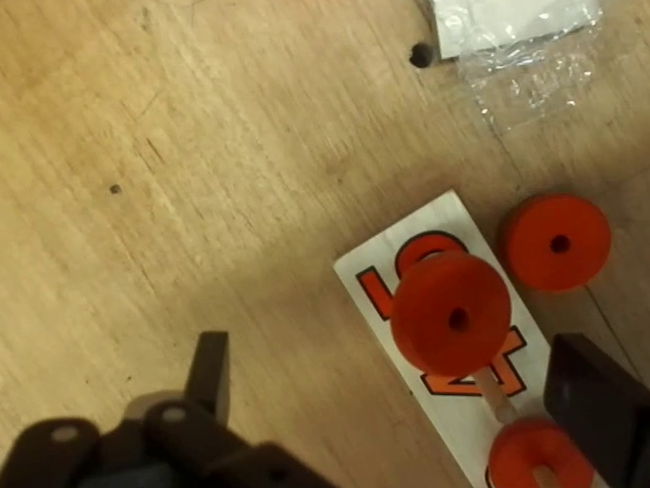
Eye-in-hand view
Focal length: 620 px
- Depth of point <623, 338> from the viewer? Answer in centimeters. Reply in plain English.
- In camera coordinates, point <623, 338> has a depth of 25 cm.
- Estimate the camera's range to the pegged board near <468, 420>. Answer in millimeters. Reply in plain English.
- The distance from the camera to the pegged board near <468, 420> is 257 mm.
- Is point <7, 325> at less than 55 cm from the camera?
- Yes
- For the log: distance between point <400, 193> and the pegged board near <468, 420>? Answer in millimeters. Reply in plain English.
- Point <400, 193> and the pegged board near <468, 420> are 97 mm apart.
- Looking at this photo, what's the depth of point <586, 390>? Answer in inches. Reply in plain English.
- From where the picture was taken, point <586, 390> is about 6 in away.
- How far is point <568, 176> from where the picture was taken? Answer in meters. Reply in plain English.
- Point <568, 176> sits 0.24 m from the camera.
